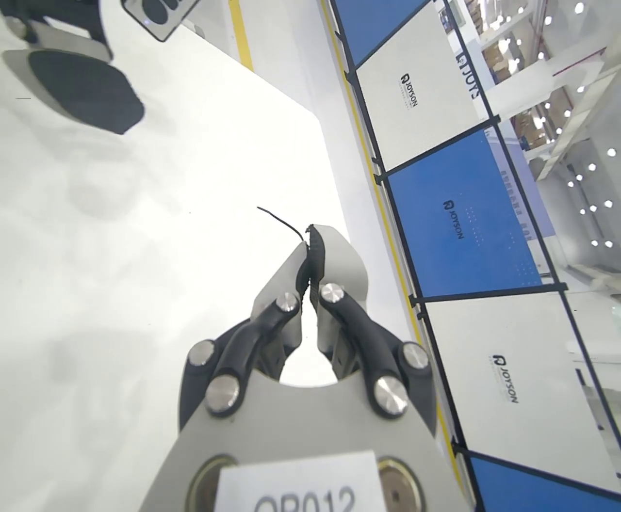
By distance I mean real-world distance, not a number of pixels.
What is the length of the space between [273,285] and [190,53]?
447mm

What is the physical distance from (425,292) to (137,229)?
1968 millimetres

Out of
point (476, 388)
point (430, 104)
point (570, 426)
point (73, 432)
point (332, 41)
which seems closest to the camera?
point (73, 432)

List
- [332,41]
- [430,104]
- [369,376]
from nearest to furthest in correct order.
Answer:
1. [369,376]
2. [430,104]
3. [332,41]

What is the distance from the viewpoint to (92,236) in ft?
0.729

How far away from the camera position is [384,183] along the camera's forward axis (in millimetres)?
2194

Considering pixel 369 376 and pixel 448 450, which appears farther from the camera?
pixel 448 450

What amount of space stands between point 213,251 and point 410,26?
2910 millimetres

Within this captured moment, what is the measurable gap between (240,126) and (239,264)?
246mm

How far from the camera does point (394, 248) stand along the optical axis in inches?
79.82

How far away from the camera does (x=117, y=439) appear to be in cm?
19.8

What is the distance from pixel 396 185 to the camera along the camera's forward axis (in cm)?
211.5

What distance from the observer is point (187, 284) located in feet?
0.895

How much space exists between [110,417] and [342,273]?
0.273 metres

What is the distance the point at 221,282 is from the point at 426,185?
2009 millimetres

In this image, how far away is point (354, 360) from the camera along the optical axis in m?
0.073

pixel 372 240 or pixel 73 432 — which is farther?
pixel 372 240

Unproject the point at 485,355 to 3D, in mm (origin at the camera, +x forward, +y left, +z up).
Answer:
(1489, -1133, -788)

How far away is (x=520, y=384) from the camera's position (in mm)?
1347

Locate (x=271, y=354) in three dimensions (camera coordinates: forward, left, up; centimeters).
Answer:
(7.8, 1.8, -4.1)

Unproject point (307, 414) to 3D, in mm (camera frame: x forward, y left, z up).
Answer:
(54, 3, -43)

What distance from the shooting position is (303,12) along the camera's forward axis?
2029 millimetres

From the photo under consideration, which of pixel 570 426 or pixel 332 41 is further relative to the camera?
pixel 332 41
